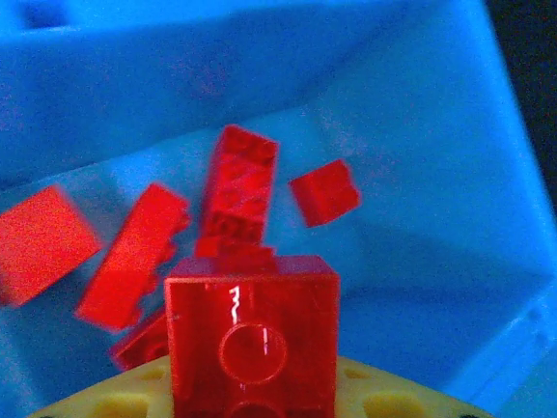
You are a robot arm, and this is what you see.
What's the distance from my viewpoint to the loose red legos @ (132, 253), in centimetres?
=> That's 15.9 cm.
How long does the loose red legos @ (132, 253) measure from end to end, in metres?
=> Looks like 0.064 m.
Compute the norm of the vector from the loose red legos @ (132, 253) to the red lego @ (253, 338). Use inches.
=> Around 4.3 in.
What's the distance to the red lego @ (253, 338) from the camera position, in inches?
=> 2.4 in.
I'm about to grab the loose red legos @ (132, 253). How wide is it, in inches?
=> 0.8 in or so.
